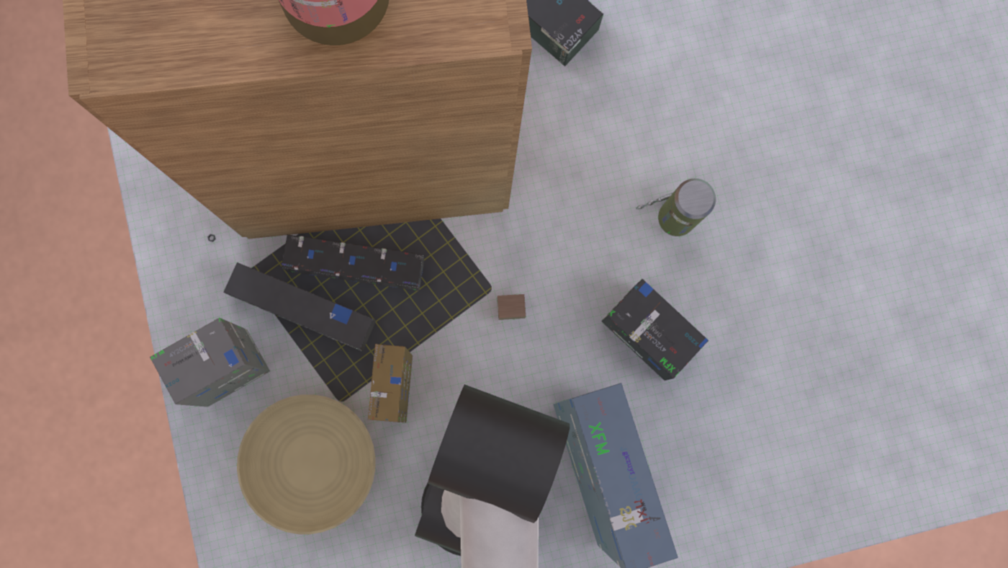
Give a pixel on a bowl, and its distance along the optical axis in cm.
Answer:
(306, 464), 142.6 cm

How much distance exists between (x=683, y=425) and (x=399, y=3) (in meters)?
0.794

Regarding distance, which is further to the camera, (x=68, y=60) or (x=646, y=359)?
(x=646, y=359)

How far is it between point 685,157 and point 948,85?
395 mm

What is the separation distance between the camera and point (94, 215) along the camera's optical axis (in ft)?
7.860

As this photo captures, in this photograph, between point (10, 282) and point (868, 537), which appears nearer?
point (868, 537)

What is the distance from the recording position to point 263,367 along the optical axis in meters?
1.410

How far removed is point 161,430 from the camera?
2336 mm

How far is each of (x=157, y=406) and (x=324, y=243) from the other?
1.101 m

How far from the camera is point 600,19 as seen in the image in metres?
1.476

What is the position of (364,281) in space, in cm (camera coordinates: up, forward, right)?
(0.3, 144.5, -18.9)

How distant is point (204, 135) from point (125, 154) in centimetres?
56.5

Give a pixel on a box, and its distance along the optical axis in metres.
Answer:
(654, 331), 1.395 metres

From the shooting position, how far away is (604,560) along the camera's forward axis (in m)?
1.423

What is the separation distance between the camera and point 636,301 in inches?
55.11

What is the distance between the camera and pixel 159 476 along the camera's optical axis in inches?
91.45

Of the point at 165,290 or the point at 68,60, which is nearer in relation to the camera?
the point at 68,60

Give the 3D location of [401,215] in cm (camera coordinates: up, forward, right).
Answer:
(9.2, 142.6, -13.7)

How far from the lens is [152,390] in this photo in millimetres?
2347
